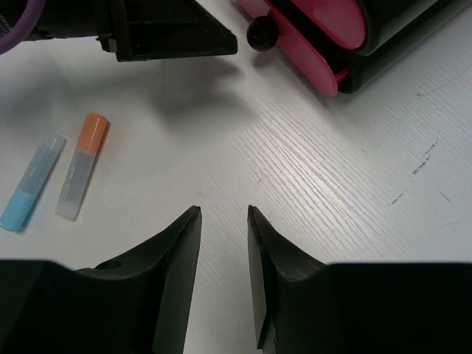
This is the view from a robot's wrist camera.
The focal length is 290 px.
> How far apart sideways are the gripper tips and the blue marker at column 15, row 214, and in what direction?
[A] left 237 mm
[B] right 237 mm
A
> What is the lateral distance, with direction, from the gripper tips to the orange marker at column 96, row 123?
[A] right 148 mm
[B] left 148 mm
B
> whats the distance to the black round knob from the gripper fingers
[A] 365 mm
[B] 194 mm
[C] 686 mm
B
